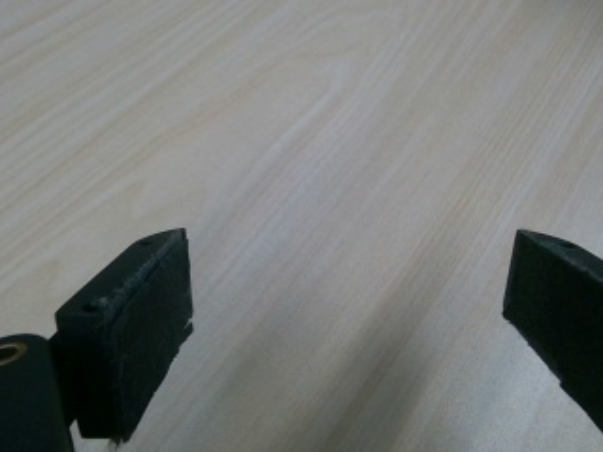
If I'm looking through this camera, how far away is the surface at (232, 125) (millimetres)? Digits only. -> 167
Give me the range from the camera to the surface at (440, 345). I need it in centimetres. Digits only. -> 12.7
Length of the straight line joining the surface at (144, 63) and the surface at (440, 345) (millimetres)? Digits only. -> 169
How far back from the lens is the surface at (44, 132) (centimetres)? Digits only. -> 16.7
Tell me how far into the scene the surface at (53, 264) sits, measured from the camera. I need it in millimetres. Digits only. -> 141
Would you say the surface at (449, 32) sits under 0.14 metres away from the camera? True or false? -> False.
